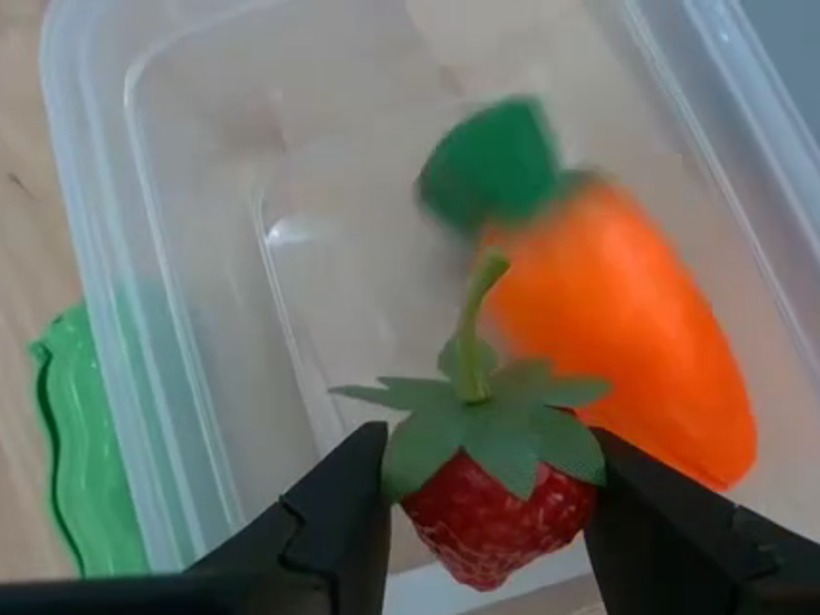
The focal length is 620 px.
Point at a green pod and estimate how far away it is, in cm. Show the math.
Position in the image: (81, 452)
Opposite edges: (47, 453), (116, 436)
Apparent size = √((116 - 47)² + (453 - 436)²) = 71 px
Actual size ≈ 1.5 cm
Distance = focal length × actual size / apparent size = 620 × 1.5 / 71 = 13.1 cm
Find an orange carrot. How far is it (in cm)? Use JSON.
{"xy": [628, 337], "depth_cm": 12.5}
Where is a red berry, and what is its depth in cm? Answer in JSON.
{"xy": [482, 504], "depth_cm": 9.1}
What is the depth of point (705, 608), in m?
0.064
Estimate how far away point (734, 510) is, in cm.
7.4
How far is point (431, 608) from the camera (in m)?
0.142
